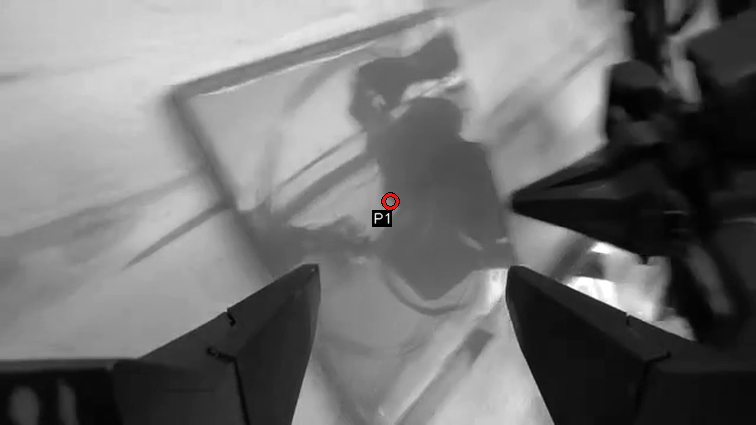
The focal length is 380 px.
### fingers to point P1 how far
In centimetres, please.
7.1

